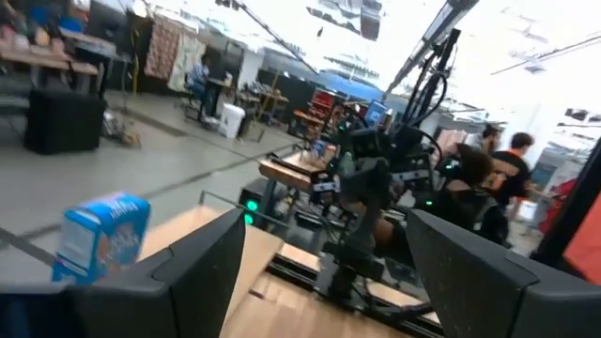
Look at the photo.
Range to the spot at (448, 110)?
The depth is 479.6 centimeters.
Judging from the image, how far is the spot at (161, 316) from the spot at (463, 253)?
It comes to 6.9 centimeters.
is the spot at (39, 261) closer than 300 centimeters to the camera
Yes
